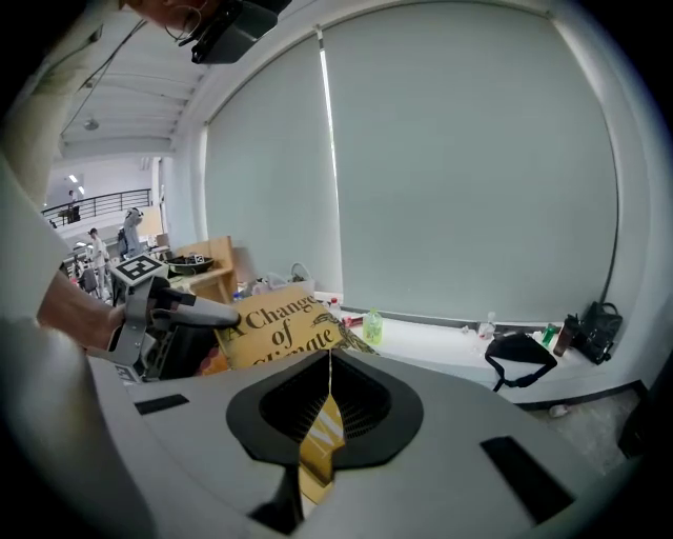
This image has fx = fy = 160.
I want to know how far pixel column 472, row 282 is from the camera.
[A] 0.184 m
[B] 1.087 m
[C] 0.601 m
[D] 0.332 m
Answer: [C] 0.601 m
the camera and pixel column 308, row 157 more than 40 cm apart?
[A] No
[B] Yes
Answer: [B] Yes
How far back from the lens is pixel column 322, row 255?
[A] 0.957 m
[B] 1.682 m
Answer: [A] 0.957 m
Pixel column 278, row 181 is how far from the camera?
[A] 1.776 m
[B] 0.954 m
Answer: [B] 0.954 m
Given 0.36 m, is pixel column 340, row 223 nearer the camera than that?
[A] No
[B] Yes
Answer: [A] No
